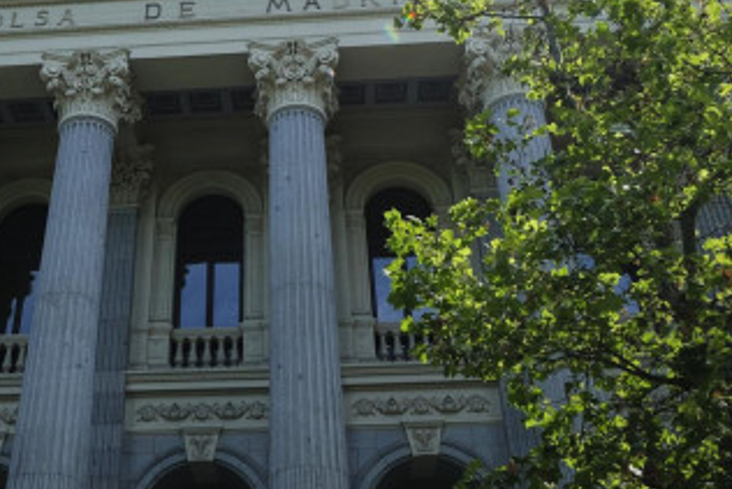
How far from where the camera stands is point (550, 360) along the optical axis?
29.4 feet

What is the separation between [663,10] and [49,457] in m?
9.17

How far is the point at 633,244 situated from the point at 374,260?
10.4 meters

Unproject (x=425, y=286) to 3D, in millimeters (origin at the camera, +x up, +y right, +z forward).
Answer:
(-351, 495, 9016)

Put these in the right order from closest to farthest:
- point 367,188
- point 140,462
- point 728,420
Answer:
point 728,420 → point 140,462 → point 367,188

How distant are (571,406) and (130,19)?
1115 cm

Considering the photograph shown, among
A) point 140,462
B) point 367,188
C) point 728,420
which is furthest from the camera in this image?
point 367,188

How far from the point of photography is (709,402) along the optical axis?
26.0 ft

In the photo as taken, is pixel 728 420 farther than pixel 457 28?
No

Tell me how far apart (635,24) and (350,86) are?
385 inches

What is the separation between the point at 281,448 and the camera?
13396 millimetres

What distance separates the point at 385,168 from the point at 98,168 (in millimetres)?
5901

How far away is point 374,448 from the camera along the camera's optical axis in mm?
16173

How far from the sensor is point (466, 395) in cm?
1655

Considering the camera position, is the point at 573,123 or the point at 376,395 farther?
the point at 376,395

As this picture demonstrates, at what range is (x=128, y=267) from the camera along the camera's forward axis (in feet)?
57.6

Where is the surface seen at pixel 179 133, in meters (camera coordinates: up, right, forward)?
(2.15, -3.61, 19.26)

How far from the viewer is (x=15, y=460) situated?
13.1 meters

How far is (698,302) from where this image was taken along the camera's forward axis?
29.1 ft

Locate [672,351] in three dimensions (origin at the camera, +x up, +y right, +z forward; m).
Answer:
(-0.82, 2.40, 8.55)

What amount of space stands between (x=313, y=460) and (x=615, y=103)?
6242 mm

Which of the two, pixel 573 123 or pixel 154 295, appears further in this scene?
pixel 154 295

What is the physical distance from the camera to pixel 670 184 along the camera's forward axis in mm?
8685
